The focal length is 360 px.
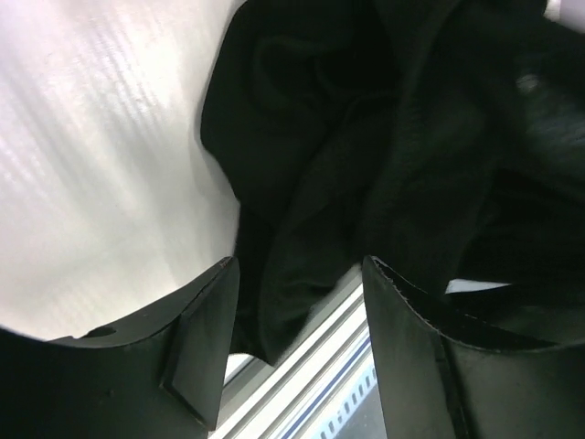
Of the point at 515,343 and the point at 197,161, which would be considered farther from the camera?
the point at 197,161

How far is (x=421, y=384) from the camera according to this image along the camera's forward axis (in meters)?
0.07

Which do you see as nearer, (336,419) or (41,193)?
(41,193)

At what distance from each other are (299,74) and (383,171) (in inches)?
2.59

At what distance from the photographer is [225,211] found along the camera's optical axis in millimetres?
191

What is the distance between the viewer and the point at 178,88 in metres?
0.16

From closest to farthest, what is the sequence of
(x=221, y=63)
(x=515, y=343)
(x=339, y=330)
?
(x=515, y=343), (x=221, y=63), (x=339, y=330)

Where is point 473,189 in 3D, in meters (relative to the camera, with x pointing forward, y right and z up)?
(0.186, 0.092, 0.016)

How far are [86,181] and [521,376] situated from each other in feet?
0.50

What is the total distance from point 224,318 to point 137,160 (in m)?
0.08

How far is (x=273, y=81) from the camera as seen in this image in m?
0.18

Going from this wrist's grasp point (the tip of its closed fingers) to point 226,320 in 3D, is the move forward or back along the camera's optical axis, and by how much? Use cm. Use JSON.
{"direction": "back", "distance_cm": 2.6}

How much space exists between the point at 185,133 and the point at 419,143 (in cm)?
11.0

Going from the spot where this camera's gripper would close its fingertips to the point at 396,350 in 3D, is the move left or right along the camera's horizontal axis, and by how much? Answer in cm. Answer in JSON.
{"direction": "right", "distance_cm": 2.6}

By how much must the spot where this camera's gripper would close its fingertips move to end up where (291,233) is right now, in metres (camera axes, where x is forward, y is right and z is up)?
(0.037, -0.004, 0.012)

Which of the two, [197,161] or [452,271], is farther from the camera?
[452,271]

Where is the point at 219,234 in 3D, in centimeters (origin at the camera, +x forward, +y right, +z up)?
(19.2, -4.1, -0.8)

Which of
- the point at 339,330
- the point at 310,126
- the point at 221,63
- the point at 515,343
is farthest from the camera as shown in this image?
the point at 339,330

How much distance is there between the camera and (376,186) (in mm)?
178

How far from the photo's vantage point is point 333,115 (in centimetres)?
19.3

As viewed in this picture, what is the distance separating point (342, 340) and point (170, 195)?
20.2cm

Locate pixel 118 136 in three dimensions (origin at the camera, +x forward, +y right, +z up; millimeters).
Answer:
(146, -73, 34)

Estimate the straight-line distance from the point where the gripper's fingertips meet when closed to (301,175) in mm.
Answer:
56

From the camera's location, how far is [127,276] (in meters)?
0.16

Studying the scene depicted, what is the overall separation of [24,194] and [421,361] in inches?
5.59

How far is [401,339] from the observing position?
91mm

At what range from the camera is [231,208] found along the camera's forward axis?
0.19 m
